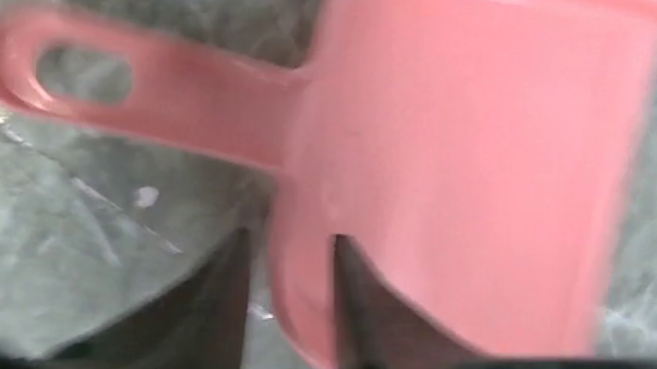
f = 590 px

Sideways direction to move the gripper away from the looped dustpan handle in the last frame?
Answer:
Right.
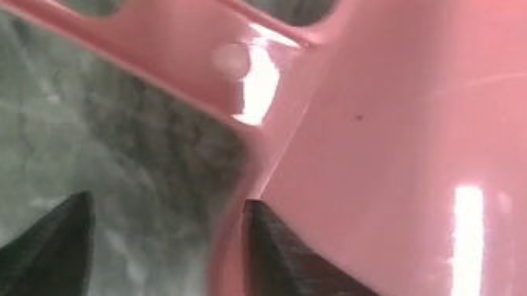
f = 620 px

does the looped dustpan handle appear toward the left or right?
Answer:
Left.
